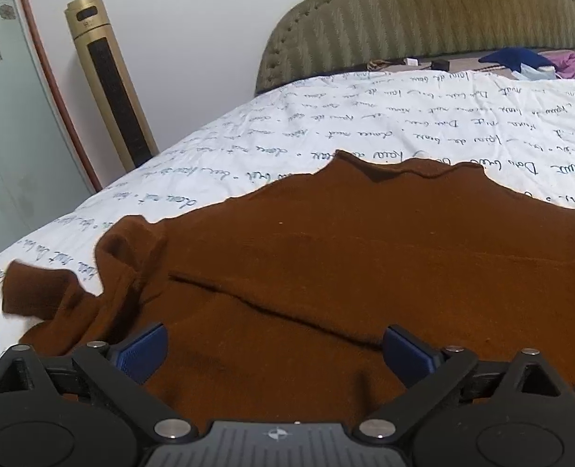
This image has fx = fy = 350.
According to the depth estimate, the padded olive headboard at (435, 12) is 112.3 centimetres from the camera.
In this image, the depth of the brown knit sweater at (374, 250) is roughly 26.1 centimetres.
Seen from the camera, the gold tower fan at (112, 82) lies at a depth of 92.5 centimetres.
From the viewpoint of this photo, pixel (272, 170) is 42.9 centimetres away.
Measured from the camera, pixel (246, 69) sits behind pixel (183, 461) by 115.8 centimetres.
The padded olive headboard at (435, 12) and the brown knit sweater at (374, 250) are 137.5 centimetres apart.
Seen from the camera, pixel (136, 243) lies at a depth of 29.6 centimetres.
